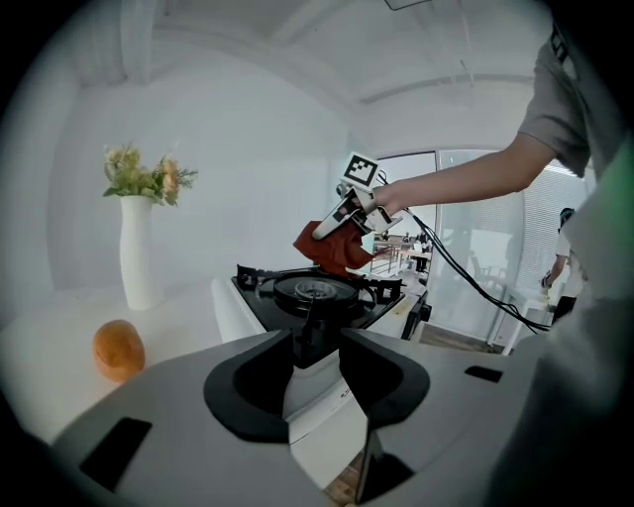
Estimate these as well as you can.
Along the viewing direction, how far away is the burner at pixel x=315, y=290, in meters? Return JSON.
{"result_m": 0.231}
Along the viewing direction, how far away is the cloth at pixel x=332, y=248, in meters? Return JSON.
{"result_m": 0.311}
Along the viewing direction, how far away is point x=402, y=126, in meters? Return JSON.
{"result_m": 1.542}
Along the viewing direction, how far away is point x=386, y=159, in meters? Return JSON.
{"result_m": 1.928}
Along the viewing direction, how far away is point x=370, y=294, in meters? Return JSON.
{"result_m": 0.227}
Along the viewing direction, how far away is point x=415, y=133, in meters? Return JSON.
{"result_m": 1.474}
